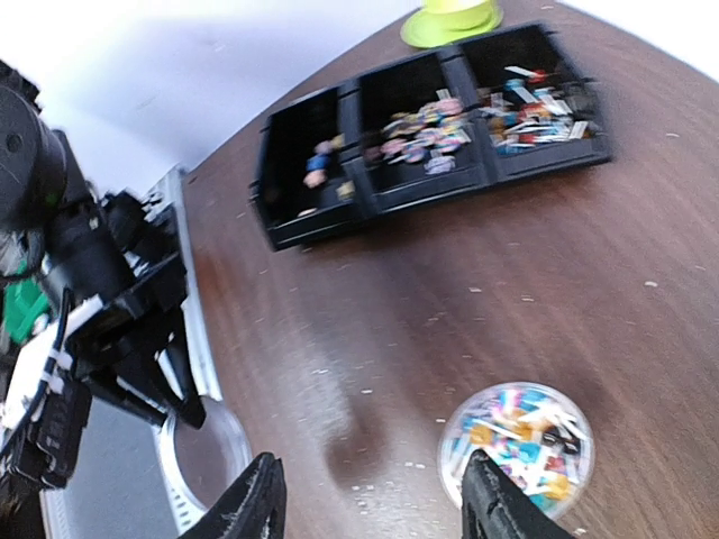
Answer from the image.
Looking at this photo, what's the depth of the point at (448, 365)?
12.1 in
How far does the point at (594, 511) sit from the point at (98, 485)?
24.6 in
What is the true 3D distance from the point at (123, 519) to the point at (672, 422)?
24.8 in
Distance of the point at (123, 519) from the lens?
14.5 in
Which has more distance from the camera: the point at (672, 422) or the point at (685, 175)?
the point at (685, 175)
